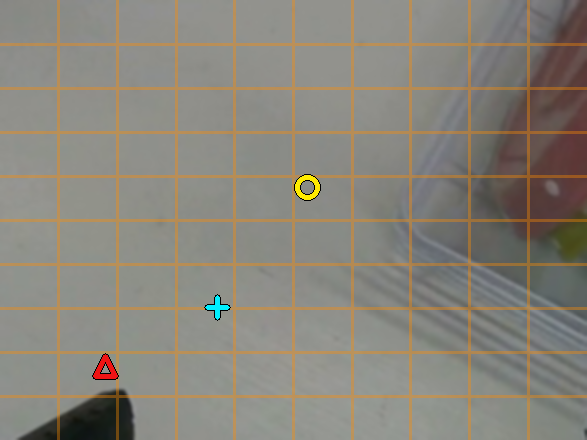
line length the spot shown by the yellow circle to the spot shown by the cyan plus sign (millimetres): 84
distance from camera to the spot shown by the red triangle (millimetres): 402
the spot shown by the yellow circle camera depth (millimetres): 435
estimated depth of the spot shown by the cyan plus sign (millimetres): 414
